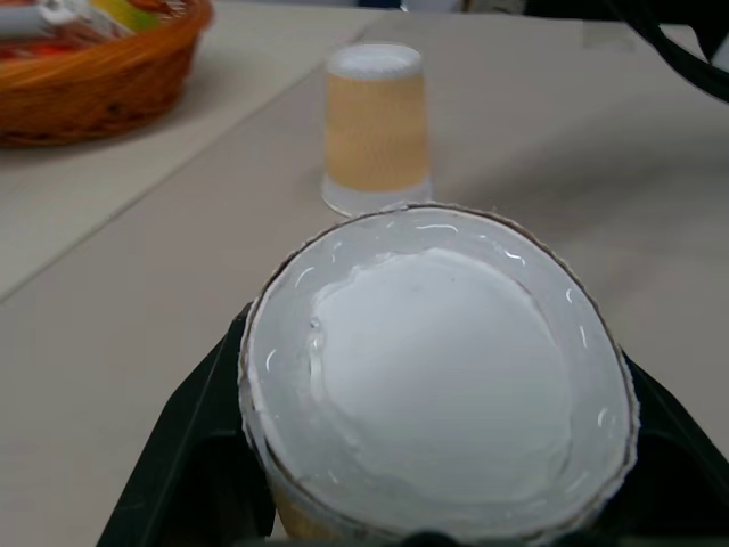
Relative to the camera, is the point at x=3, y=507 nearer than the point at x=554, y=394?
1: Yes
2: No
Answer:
2: No
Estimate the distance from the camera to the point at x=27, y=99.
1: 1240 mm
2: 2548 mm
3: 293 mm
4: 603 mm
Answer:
3: 293 mm
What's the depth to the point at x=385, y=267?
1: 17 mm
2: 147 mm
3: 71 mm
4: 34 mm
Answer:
3: 71 mm
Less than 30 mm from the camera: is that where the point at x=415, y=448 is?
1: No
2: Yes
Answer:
1: No
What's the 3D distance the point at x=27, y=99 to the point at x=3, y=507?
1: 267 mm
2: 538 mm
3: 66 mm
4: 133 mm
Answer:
1: 267 mm
